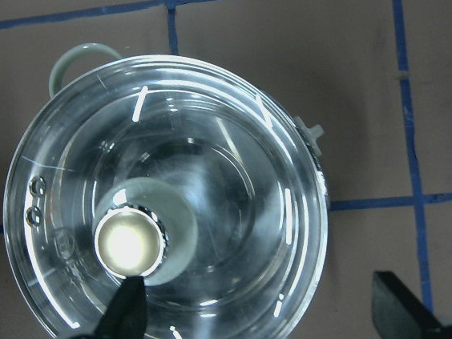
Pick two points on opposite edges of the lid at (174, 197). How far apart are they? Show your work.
True span ≈ 24.2 cm
Edge pixels: (5, 197), (325, 197)
Span in the image = 325 − 5 = 320 px
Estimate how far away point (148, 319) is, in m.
0.321
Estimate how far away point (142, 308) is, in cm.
14.0
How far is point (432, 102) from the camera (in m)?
0.385
